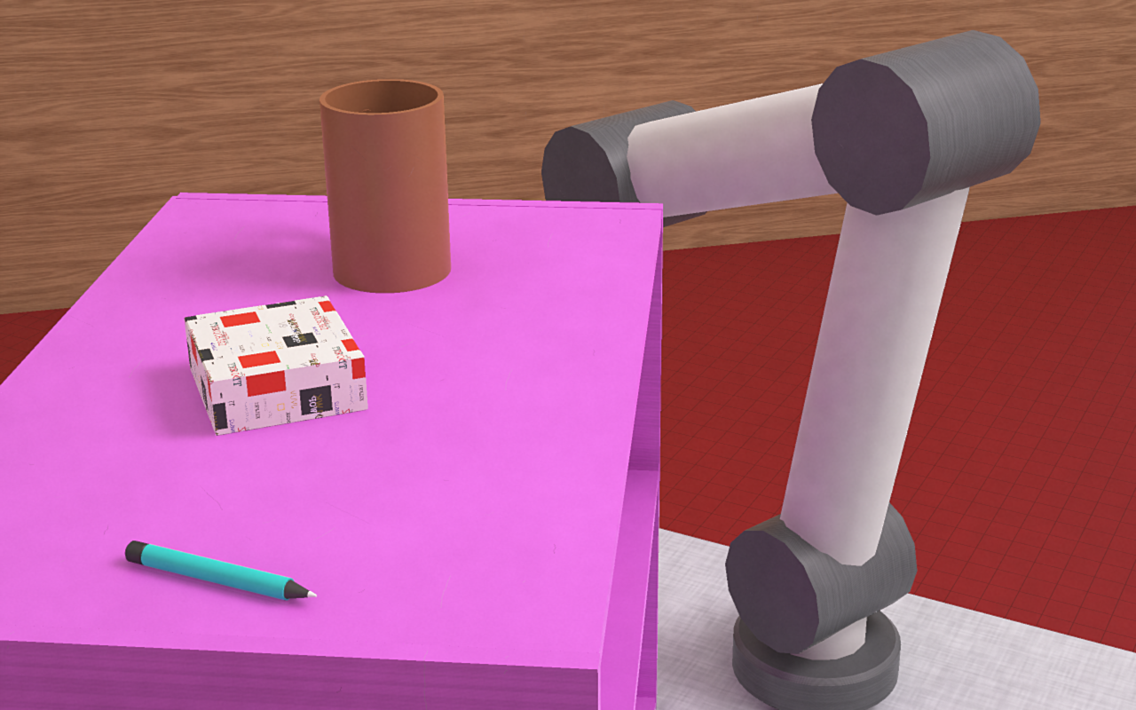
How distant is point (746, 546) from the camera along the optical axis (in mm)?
1222

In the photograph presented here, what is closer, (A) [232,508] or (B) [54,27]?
(A) [232,508]

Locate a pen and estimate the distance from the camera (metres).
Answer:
[216,571], 0.679 metres

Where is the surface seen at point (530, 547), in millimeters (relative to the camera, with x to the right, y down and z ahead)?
(-16, 81, 706)

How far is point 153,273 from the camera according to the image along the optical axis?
3.231 feet

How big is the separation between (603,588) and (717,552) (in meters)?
0.771

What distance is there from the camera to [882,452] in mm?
1145

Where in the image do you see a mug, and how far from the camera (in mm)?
[386, 185], 926 mm

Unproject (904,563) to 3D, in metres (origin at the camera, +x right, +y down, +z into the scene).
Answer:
(0.246, 0.152, 1.229)

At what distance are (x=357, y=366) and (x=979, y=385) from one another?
289.7cm

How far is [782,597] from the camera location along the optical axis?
3.957 ft

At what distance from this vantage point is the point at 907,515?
3.066 m

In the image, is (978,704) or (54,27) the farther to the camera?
(54,27)

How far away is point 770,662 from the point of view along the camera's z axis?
48.54 inches

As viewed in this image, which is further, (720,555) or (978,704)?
(720,555)

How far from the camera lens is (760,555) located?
121.3 cm

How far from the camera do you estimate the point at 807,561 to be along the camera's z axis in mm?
1181

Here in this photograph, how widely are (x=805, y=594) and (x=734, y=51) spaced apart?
9.965ft

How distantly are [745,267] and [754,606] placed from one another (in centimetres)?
295.5
